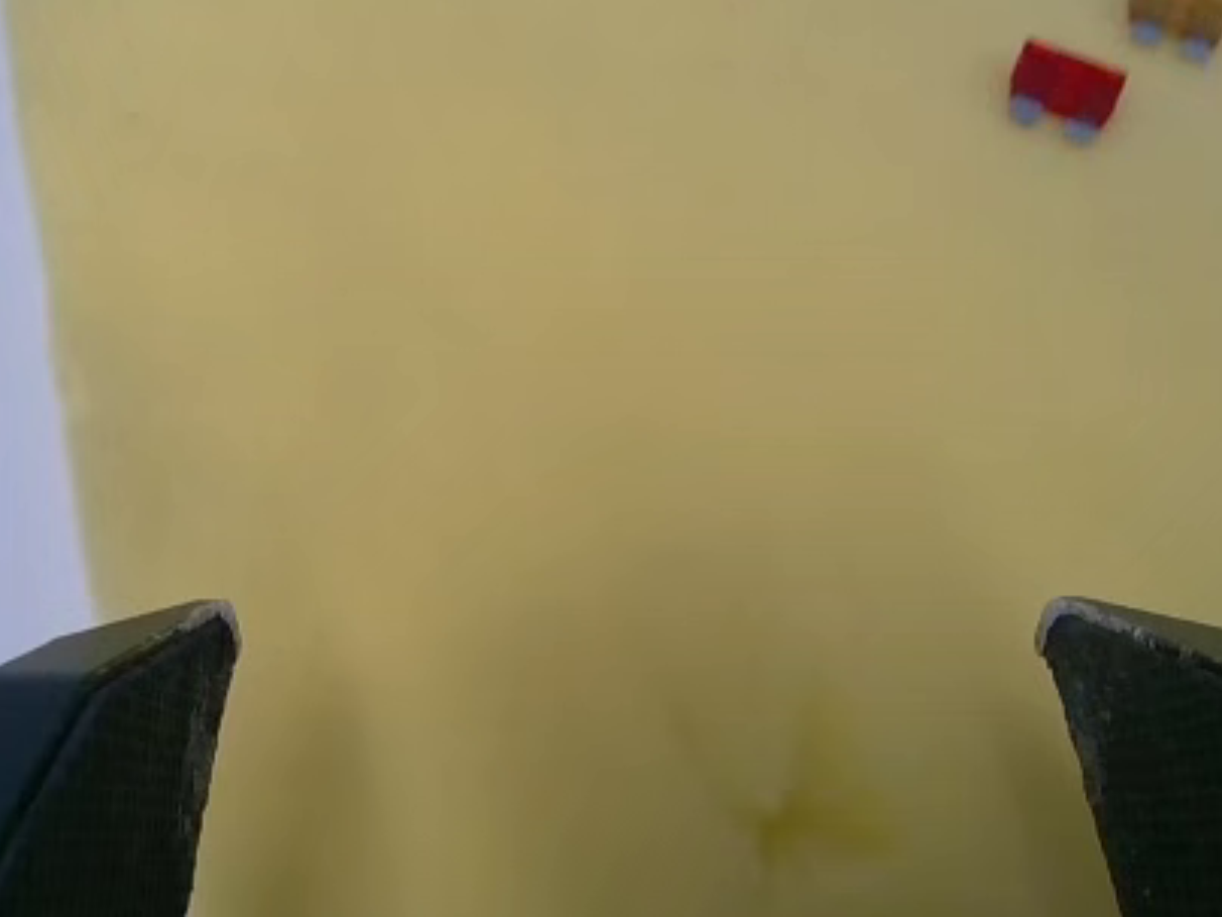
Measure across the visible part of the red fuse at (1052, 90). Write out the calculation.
True size ≈ 1.8 cm
Edges: (1014, 76), (1111, 111)
Apparent size = √((1111 - 1014)² + (111 - 76)²) = 103 px
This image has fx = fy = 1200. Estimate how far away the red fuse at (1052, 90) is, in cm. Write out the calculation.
Depth = focal length × true size / apparent size = 1200 × 1.8 / 103 = 21.0 cm
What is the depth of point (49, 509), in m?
0.146
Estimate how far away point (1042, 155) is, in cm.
20.1
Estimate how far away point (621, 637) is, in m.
0.130
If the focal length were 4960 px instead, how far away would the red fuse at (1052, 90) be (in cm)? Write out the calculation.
Depth = focal length × true size / apparent size = 4960 × 1.8 / 103 = 86.7 cm
